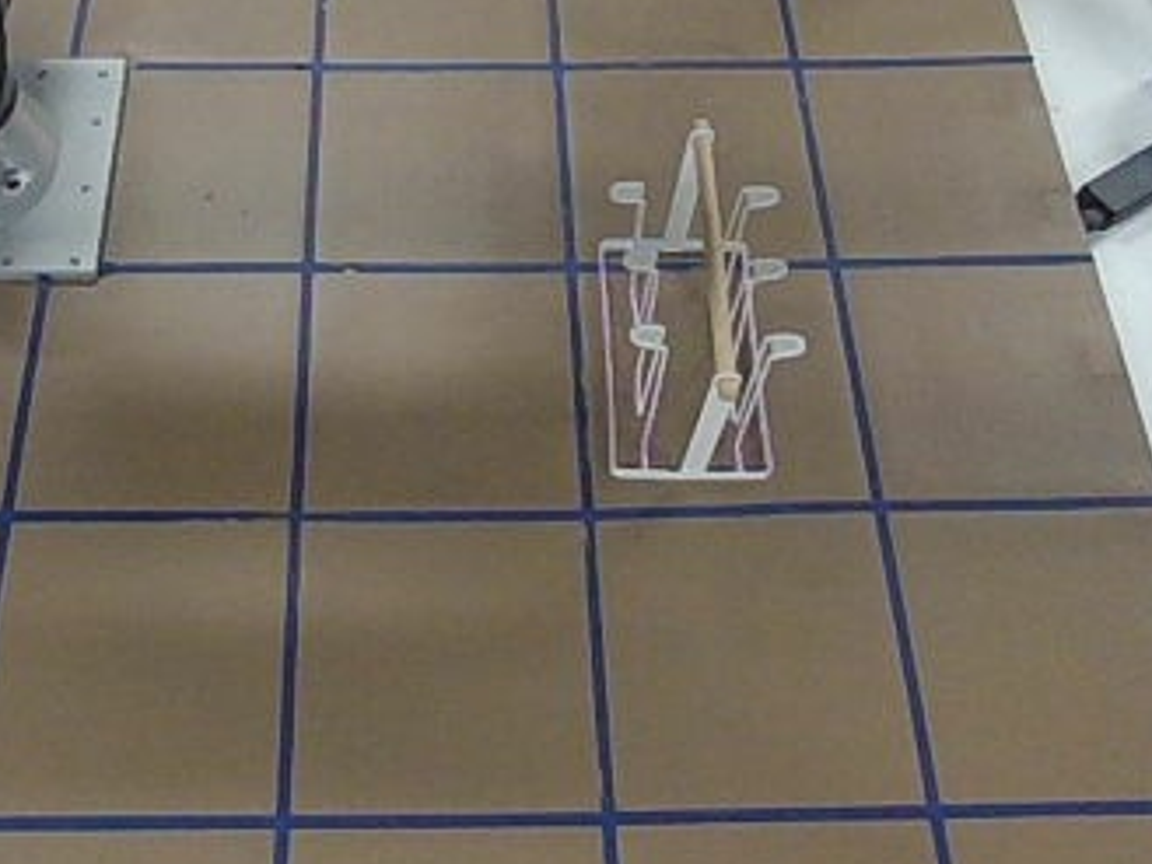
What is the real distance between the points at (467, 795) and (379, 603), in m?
0.16
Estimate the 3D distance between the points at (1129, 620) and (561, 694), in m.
0.45
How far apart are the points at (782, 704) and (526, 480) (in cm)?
26.3
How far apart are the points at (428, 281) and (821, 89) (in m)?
0.45
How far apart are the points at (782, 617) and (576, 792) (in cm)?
21.4
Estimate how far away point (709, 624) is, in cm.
101.3
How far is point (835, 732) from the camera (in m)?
0.97
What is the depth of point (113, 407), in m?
1.11
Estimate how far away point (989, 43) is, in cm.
130.2
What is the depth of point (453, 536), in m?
1.05
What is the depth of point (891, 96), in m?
1.27
